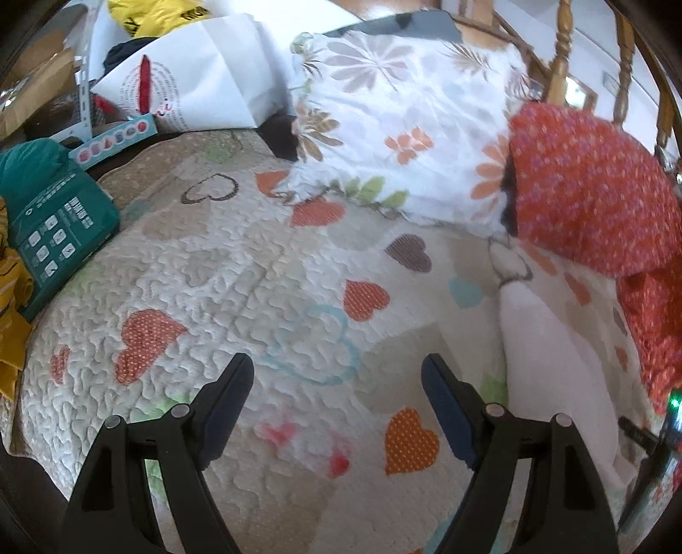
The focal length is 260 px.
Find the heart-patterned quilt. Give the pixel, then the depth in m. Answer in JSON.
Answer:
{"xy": [256, 273], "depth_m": 0.305}

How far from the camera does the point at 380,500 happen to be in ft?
0.497

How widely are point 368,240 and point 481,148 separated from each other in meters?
0.262

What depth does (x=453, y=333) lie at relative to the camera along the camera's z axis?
283 mm

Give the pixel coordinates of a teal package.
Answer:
(56, 213)

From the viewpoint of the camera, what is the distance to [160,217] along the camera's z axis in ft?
1.130

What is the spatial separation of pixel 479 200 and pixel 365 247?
9.23 inches

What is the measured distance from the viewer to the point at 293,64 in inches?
16.70

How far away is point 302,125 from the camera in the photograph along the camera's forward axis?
43.6 centimetres

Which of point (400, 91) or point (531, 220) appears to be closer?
point (400, 91)

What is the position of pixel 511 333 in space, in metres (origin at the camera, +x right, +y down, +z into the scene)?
(0.201, 0.056, 0.252)

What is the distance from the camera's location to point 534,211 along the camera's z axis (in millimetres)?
452

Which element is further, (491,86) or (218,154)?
(218,154)

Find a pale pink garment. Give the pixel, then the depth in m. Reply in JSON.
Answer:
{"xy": [550, 341], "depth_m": 0.219}

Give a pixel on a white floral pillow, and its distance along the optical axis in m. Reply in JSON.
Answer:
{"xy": [405, 128], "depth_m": 0.379}

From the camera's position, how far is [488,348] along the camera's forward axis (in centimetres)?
26.7

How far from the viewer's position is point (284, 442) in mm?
179

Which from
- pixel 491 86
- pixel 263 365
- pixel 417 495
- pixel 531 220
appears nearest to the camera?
pixel 417 495

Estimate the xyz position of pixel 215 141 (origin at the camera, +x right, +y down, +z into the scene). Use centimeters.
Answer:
(-29.1, -34.4, 50.9)

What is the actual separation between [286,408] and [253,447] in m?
0.045

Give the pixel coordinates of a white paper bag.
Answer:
(205,77)

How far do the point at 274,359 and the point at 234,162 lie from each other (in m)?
0.474
